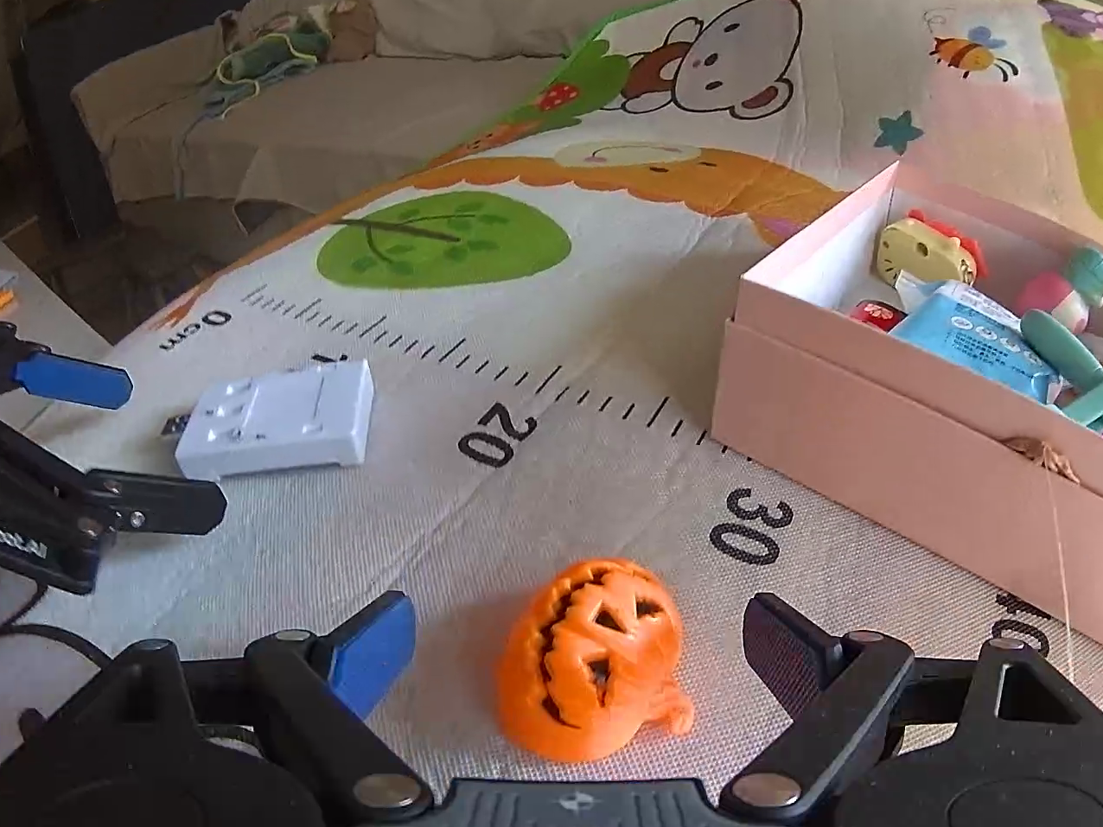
To make the centring error on the white adapter worse, should the camera be rotated left or right?
Answer:
right
Project the centers of the white adapter and the orange pumpkin toy onto the image's horizontal axis. Which end of the resulting interval, left or right, comes from the white adapter?
Answer:
left
With x counting up from the image's left edge, would assigning the blue packet at pixel 954,322's x to the orange pumpkin toy by mistake give an x that is too large or too small?
Answer:
too large
If someone wrongly assumed the orange pumpkin toy and the white adapter were equally far from the camera, would they overestimate or underestimate how big the white adapter is compared with the orange pumpkin toy?
Answer:
underestimate
